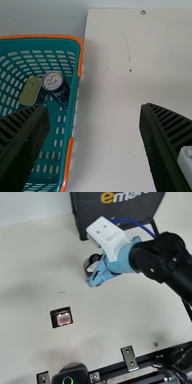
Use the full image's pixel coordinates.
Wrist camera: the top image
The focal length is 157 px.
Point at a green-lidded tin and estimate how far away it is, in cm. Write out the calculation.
Pixel: (30, 91)
Edge pixels: (23, 87), (43, 96)
Span in pixels = √((43 - 23)² + (96 - 87)²) = 22 px
Real span ≈ 6.9 cm
Distance from the camera = focal length × real span / span in pixels = 157 × 6.9 / 22 = 49.2 cm
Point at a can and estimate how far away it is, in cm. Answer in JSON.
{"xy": [53, 81], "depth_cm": 37.7}
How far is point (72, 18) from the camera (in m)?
0.522
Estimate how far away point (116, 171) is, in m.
0.310
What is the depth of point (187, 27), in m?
0.440
